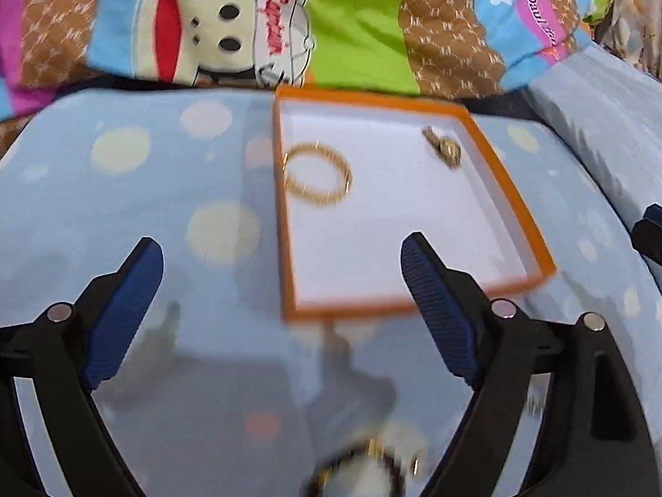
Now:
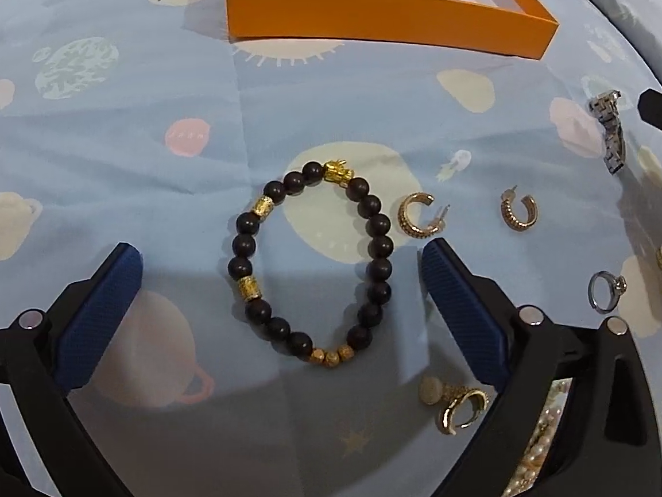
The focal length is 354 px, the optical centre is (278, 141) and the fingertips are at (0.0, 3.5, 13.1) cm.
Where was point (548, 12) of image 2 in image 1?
[551, 257]
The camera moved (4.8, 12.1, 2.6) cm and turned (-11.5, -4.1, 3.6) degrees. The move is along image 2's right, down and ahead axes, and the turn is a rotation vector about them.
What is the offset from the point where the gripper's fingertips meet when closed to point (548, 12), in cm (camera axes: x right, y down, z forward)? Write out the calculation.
In image 1: (551, 257)
Lens distortion: too large to triangulate
Estimated depth ≈ 17.2 cm
Right of the camera ≈ 17.9 cm
Down from the camera ≈ -8.5 cm
From the fingertips = (right, down, depth) - fingertips = (17.9, -8.5, 17.2) - (0.0, 3.5, 13.1) = (17.9, -12.0, 4.1) cm
Between the fingers? no
